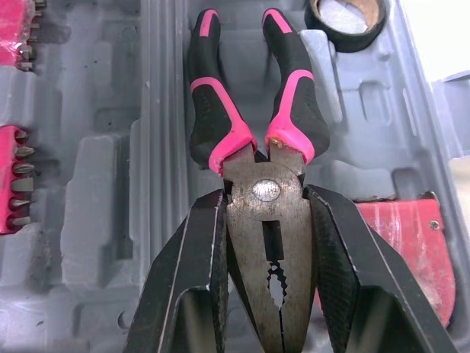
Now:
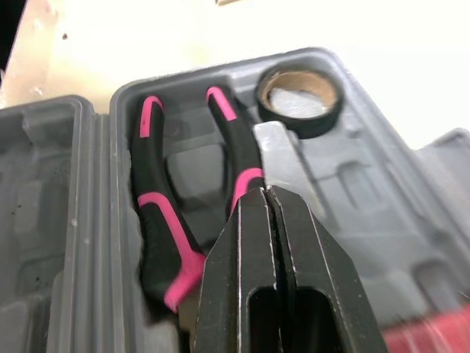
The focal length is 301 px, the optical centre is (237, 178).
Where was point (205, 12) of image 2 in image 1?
out of view
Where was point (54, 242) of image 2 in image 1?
[121, 98]
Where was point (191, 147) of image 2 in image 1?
[241, 38]
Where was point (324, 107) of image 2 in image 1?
[366, 26]
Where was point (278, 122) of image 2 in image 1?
[322, 31]
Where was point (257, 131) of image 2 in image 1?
[302, 36]
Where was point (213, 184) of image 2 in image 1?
[256, 75]
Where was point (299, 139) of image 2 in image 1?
[336, 51]
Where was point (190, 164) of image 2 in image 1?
[239, 54]
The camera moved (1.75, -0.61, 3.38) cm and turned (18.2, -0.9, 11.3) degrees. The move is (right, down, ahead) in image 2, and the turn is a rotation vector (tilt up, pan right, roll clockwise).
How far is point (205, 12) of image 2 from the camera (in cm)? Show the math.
In image 1: out of view, so can't triangulate
Estimated depth: about 24.6 cm
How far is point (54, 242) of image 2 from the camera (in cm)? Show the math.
In image 1: (121, 98)
Lens distortion: small
Without the rotation = (121, 98) rotated by (-18.2, 0.9, -11.3) degrees = (125, 218)
Shift in x = 125 - 54 = 71 px
Pixels from centre = 125 - 237 = -112 px
Depth = (focal length * move right - pixels from centre * move ahead) / shift = (301 * 1.75 - (-112) * 3.38) / 71 = (526.75 - (-378.56)) / 71 = 905.31 / 71 = 12.8 cm
